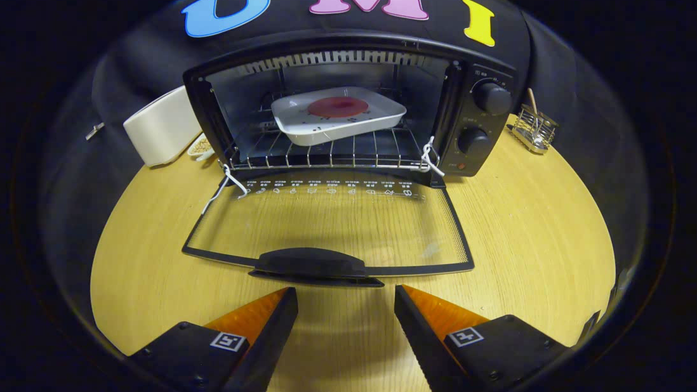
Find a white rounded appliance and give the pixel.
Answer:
(163,125)

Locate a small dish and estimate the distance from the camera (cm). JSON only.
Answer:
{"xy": [201, 148], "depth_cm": 32.7}

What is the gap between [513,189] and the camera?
0.26m

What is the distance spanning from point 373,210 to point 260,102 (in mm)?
256

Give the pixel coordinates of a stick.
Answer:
[532,101]

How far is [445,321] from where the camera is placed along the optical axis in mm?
82

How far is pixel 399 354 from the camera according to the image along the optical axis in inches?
4.96

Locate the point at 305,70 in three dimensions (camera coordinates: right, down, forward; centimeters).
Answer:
(-7.4, -25.7, 30.1)

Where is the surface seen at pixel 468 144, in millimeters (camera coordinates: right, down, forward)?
(128, -65, 190)

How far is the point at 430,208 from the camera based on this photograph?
9.30 inches

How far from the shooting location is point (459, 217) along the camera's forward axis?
227 mm

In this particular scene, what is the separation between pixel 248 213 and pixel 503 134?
21.94 inches

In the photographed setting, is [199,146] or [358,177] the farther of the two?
[199,146]

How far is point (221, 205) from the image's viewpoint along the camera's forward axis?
0.796 feet

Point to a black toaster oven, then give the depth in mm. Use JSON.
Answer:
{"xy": [480, 122], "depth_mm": 173}

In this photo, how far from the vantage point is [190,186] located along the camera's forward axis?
272mm

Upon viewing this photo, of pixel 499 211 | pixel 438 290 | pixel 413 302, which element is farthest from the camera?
pixel 499 211

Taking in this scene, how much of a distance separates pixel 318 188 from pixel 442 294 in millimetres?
197

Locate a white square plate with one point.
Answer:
[341,119]

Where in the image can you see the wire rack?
(328, 154)

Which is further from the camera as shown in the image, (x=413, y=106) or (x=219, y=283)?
(x=413, y=106)

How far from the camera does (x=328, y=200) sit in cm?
24.5
